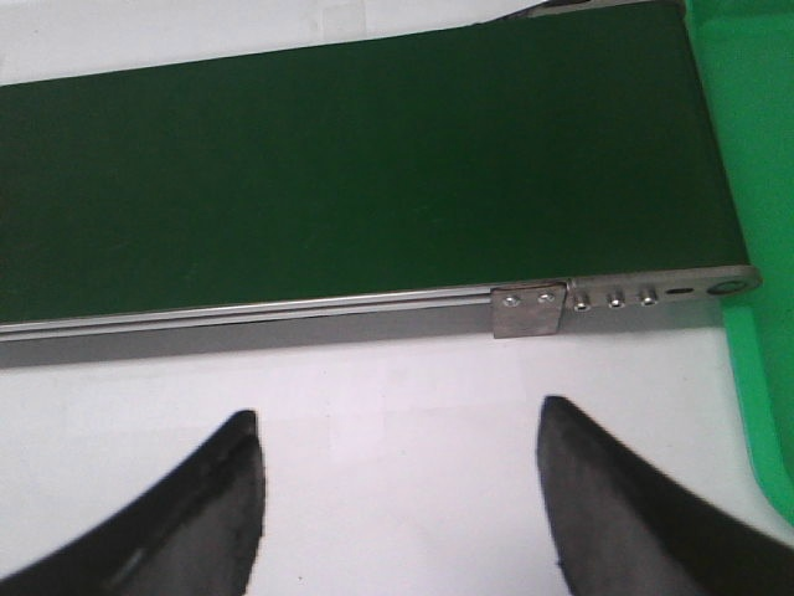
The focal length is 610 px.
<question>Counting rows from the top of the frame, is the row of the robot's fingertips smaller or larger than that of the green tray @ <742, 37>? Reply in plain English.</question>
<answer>The row number is larger for the robot's fingertips.</answer>
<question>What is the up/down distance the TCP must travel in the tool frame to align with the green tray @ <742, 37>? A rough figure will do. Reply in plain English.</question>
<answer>In the gripper frame, the vertical correction needed to align with the green tray @ <742, 37> is 3 inches up.</answer>
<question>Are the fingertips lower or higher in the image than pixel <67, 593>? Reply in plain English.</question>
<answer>The fingertips are higher in the image.</answer>
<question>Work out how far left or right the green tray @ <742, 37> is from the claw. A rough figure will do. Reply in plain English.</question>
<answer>The sideways correction needed to align the end effector with the green tray @ <742, 37> is 8 inches to the right.</answer>
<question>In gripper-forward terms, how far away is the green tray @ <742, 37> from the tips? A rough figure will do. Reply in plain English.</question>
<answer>Depth-wise, along the approach, the green tray @ <742, 37> lies in front of the fingers by 13 inches.</answer>
